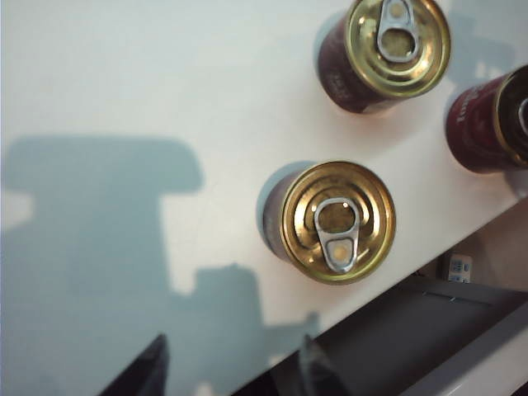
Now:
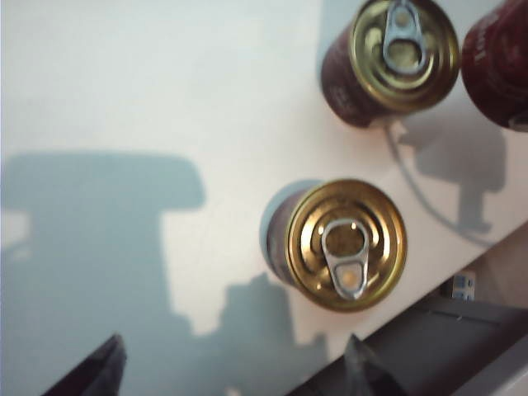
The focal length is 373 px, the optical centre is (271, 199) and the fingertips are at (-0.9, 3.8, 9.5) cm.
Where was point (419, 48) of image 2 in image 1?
[412, 38]
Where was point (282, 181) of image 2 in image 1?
[279, 162]
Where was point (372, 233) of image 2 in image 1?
[363, 212]
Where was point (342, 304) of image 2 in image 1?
[333, 277]
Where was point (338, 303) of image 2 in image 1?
[329, 275]
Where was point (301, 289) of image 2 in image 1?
[294, 263]
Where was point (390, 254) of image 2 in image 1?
[380, 231]
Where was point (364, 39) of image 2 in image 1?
[359, 28]
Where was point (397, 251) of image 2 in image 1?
[386, 228]
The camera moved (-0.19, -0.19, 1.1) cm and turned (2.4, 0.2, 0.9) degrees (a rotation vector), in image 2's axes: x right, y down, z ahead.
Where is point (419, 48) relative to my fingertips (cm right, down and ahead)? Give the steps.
In image 1: (412, 38)
Lens distortion: small
Without the rotation = (412, 38) rotated by (-2.4, -0.2, -0.9) degrees = (406, 54)
Parallax in x = 406 − 419 = -13 px
Pixels from centre = 406 − 271 = 135 px
Depth = (focal length × move right − pixels from centre × move ahead) ÷ parallax = (373 × (-0.19) − 135 × 1.1) ÷ (-13) = (-70.87 − 148.5) ÷ (-13) = -219.37 ÷ (-13) = 16.9 cm
Right of the camera = (x − centre x) × depth ÷ focal length = (419 − 271) × 16.9 ÷ 373 = 6.7 cm
Down from the camera = (y − centre y) × depth ÷ focal length = (48 − 199) × 16.9 ÷ 373 = -6.8 cm
From the fingertips = (right, down, depth) − fingertips = (6.7, -6.8, 16.9) − (-0.9, 3.8, 9.5) = (7.6, -10.6, 7.4) cm
Would closing now pinch that exact spot? no
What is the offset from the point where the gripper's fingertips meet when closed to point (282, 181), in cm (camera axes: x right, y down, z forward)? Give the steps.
In image 1: (279, 162)
Lens distortion: small
Without the rotation = (279, 162) rotated by (-2.4, -0.2, -0.9) degrees = (277, 178)
Parallax in x = 277 − 282 = -5 px, too small to triangulate
Depth by eye ≈ 18.4 cm
Right of the camera = (x − centre x) × depth ÷ focal length = (282 − 271) × 18.4 ÷ 373 = 0.5 cm
Down from the camera = (y − centre y) × depth ÷ focal length = (181 − 199) × 18.4 ÷ 373 = -0.9 cm
From the fingertips = (right, down, depth) − fingertips = (0.5, -0.9, 18.4) − (-0.9, 3.8, 9.5) = (1.4, -4.7, 8.9) cm
Would closing now pinch that exact spot? no
